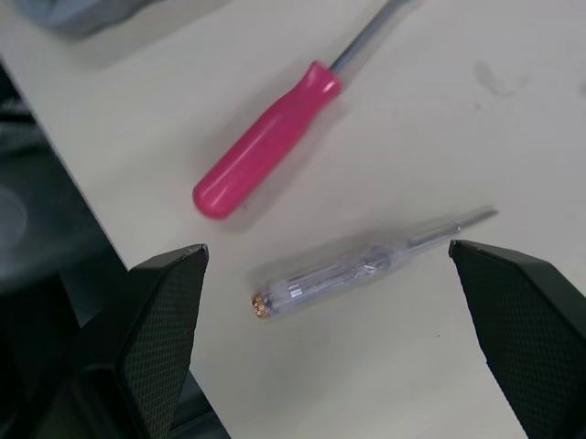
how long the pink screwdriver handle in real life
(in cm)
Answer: About 9.1 cm, I think.
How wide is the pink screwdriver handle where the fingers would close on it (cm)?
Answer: Around 2.1 cm, I'd say.
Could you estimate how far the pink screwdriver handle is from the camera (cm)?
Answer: Somewhere near 16.8 cm.
